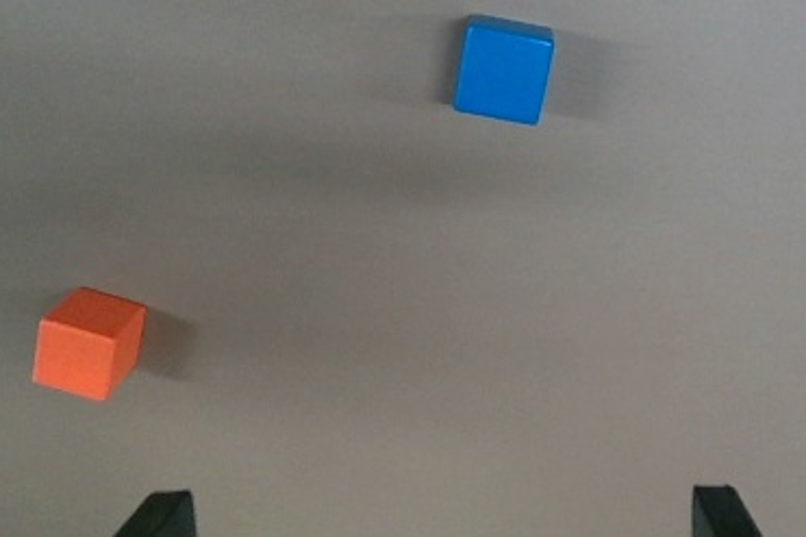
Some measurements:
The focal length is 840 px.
In this picture, the blue block located at (505, 70) is left of the gripper or right? Reply in plain English.

For the blue block located at (505, 70), it's right.

To center the gripper's aim on the blue block located at (505, 70), which vertical direction in the camera picture? Reply in plain English.

Nudge it up.

Along the line the hand is pointing, how far ahead of the fingertips does the blue block located at (505, 70) lie? Reply in plain English.

About 32.4 cm along the axis.

